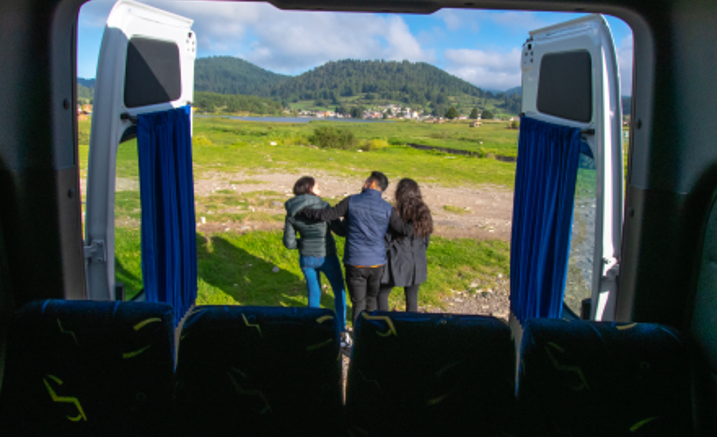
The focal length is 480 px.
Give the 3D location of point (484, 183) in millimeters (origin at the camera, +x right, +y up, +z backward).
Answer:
(5002, 1360, -18684)

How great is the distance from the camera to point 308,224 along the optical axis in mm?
4156

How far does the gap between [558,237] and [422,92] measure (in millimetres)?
38531

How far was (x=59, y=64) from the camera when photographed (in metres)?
2.10

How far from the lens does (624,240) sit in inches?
84.2

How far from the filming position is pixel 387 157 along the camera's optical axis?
27.0 meters

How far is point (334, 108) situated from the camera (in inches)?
1535

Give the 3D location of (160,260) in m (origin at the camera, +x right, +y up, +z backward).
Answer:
(-1.51, -0.32, -3.73)

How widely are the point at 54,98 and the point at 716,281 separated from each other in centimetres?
277

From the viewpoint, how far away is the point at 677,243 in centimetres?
195

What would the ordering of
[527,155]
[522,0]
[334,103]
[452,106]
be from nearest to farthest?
[522,0] < [527,155] < [452,106] < [334,103]

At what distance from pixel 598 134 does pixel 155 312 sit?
2173mm

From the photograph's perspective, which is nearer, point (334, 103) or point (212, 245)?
point (212, 245)

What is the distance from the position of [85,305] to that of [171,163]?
220 centimetres

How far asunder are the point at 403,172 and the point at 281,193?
834cm

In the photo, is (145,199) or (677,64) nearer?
(677,64)

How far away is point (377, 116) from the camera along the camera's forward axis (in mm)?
36587

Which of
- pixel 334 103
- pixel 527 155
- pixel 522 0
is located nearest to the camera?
pixel 522 0

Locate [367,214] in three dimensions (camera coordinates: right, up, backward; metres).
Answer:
(0.08, 0.03, -3.87)

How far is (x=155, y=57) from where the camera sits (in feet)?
10.9

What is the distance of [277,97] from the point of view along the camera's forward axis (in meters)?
42.8

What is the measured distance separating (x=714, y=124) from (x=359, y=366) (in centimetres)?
159

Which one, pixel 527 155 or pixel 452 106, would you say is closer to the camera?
pixel 527 155
